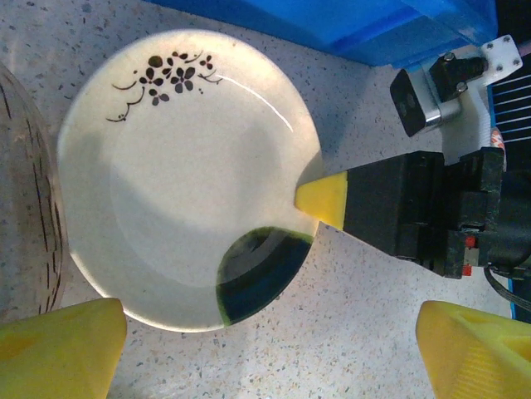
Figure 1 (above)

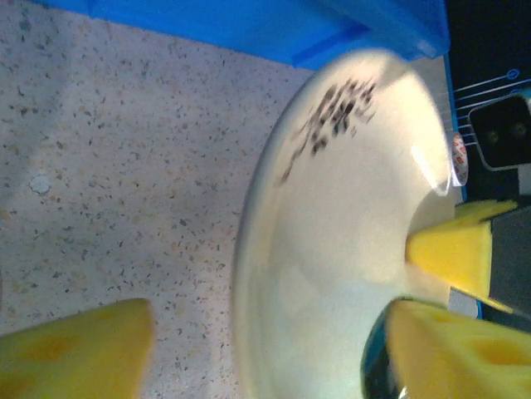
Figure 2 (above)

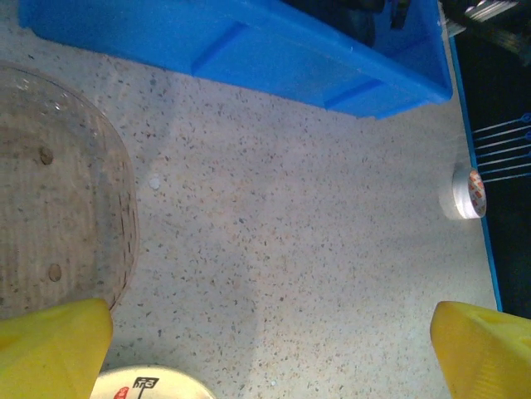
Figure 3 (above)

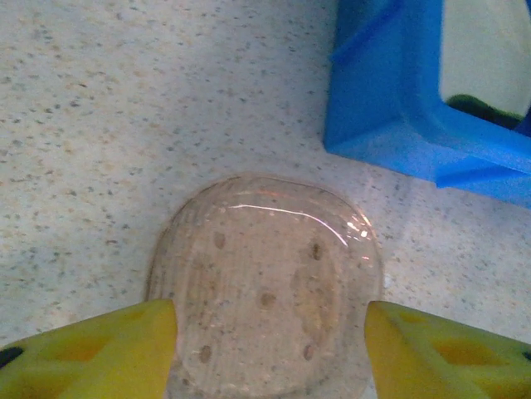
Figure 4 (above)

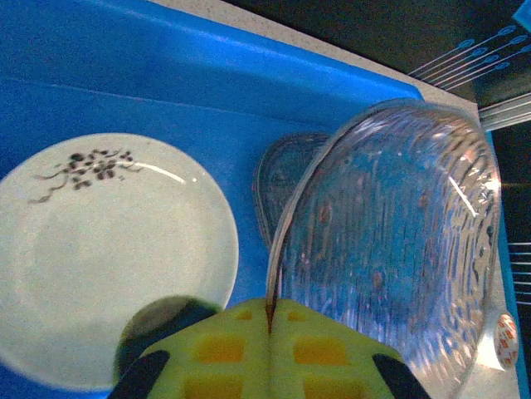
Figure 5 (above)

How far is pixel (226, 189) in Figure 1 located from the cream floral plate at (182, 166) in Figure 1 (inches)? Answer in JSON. {"value_in": 1.2}
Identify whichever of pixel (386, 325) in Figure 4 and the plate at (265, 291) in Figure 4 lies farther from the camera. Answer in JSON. {"value": "plate at (265, 291) in Figure 4"}
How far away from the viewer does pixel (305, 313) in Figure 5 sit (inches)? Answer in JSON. {"value_in": 3.1}
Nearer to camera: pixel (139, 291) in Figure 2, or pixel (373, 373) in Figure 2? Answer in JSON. {"value": "pixel (373, 373) in Figure 2"}
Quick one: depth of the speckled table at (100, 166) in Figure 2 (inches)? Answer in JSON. {"value_in": 6.3}
